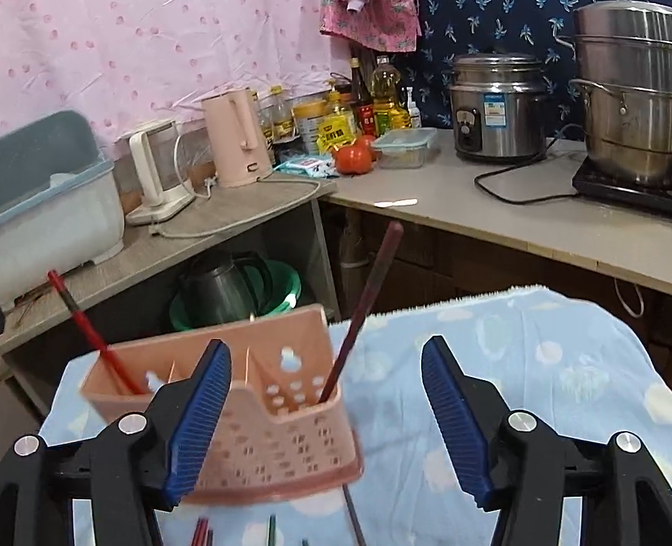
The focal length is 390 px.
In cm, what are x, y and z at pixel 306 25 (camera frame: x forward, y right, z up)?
(107.6, -9.2, 80.6)

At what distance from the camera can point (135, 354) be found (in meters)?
0.277

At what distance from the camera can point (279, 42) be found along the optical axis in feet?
3.434

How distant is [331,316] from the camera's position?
1.032 m

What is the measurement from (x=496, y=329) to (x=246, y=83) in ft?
3.185

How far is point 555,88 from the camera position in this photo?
33.93 inches

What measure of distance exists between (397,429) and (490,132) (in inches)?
27.98

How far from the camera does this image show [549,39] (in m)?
0.775

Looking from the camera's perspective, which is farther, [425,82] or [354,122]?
[425,82]

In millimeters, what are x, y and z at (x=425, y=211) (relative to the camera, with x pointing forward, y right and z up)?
(676, 160, 108)

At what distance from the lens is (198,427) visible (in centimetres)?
8.6

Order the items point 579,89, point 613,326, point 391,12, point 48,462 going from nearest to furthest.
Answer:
point 48,462, point 613,326, point 579,89, point 391,12

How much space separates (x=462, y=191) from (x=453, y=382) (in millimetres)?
703

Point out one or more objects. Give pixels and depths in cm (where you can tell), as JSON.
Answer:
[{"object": "holder", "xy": [262, 424], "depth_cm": 23.8}, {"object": "cloth", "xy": [542, 368], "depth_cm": 32.9}, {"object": "dark chopstick", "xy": [362, 312]}]

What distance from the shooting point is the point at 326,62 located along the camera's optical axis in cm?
115.2

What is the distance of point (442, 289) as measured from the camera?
0.872 metres

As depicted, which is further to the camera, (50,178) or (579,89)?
(50,178)

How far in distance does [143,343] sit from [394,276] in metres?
0.776
